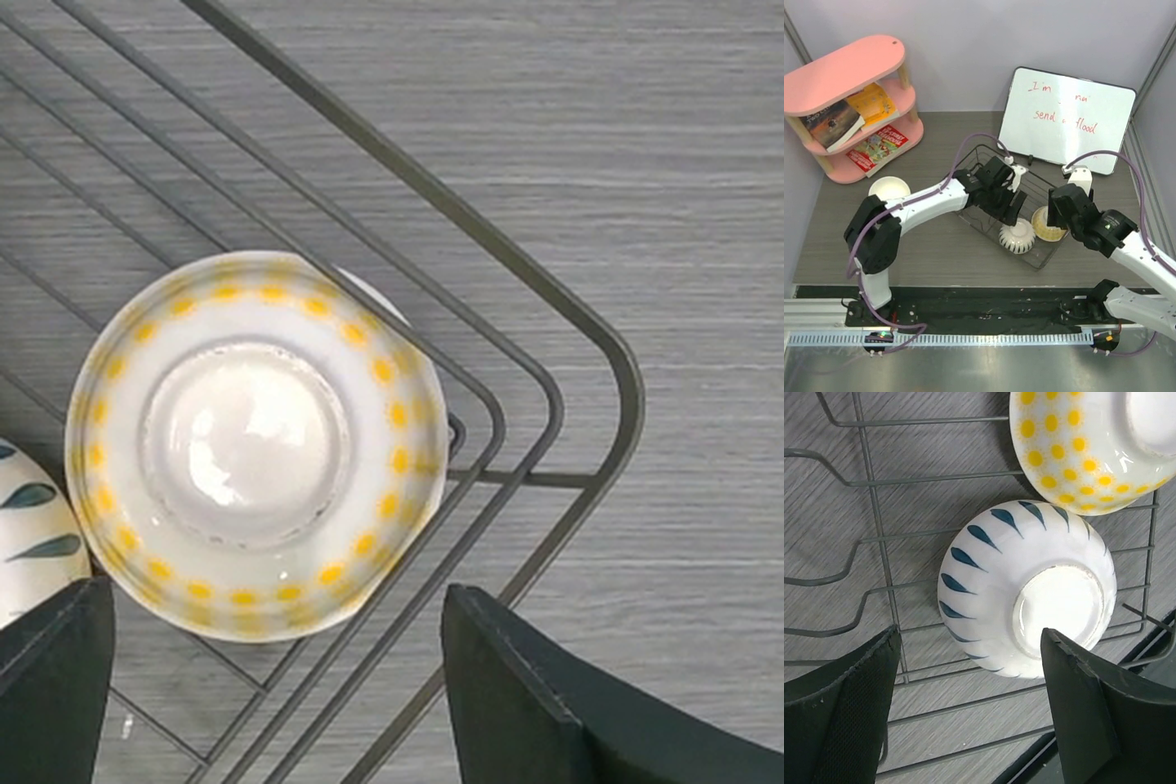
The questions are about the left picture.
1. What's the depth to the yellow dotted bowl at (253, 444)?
approximately 0.23 meters
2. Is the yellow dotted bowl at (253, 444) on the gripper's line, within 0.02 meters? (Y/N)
N
